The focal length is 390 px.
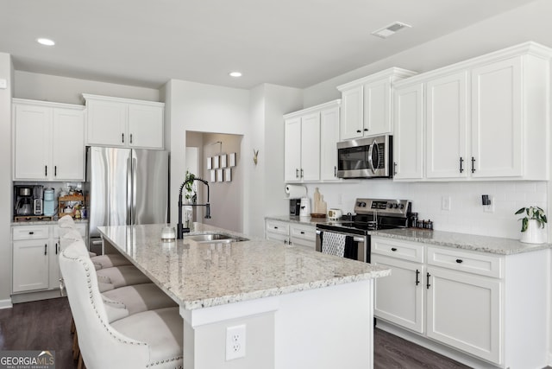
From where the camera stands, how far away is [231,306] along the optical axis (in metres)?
1.36

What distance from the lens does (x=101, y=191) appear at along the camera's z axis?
453 centimetres

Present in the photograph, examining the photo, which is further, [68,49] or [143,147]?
[143,147]

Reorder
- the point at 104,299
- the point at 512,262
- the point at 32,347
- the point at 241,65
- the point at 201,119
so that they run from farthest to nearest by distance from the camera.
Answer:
the point at 201,119
the point at 241,65
the point at 32,347
the point at 512,262
the point at 104,299

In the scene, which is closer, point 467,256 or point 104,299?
point 104,299

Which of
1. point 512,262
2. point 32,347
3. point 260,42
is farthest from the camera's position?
point 260,42

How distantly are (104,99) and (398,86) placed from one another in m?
3.55

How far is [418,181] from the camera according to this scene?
11.3 ft

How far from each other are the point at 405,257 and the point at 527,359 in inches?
40.9

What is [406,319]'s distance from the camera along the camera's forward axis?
3.21m

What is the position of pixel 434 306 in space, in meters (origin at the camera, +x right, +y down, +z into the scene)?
(1.23, 0.94, 2.98)

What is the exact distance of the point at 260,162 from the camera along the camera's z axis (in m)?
5.36

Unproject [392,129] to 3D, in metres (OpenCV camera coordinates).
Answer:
(1.12, -0.53, 3.70)

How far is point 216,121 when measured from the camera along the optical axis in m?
5.40

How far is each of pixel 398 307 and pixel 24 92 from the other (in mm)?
4887

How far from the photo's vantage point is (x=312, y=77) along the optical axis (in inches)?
195

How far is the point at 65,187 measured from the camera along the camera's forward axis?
499 cm

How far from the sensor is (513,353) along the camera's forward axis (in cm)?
260

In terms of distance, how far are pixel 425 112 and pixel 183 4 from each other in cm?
220

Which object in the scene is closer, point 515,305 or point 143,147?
point 515,305

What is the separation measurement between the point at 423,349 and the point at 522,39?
2575 mm

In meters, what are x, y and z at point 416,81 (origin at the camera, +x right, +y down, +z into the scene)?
(1.25, -0.92, 3.43)

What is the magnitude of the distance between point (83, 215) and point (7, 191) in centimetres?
91
